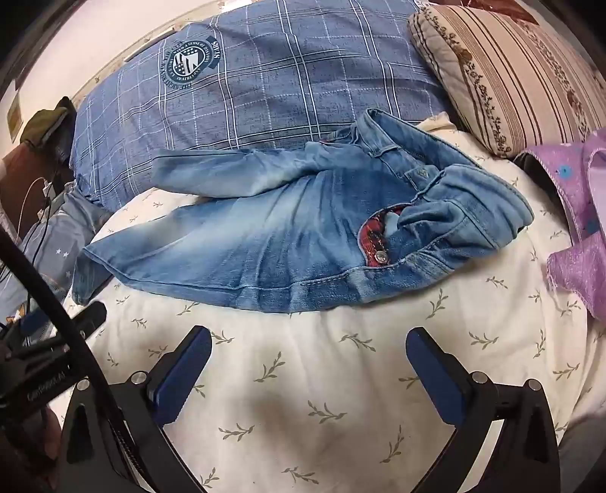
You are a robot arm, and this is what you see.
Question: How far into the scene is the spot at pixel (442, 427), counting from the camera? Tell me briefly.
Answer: About 0.091 meters.

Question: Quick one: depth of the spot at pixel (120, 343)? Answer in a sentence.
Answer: I'd estimate 0.168 meters.

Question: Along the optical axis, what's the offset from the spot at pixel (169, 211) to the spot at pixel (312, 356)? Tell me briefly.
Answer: Something like -0.185 meters.

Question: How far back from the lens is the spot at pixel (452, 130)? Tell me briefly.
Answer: 0.286 meters, roughly.

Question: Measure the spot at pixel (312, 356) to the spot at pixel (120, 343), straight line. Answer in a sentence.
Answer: It comes to 0.196 meters.

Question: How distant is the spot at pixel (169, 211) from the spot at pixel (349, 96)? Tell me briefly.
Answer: Just about 0.353 meters.

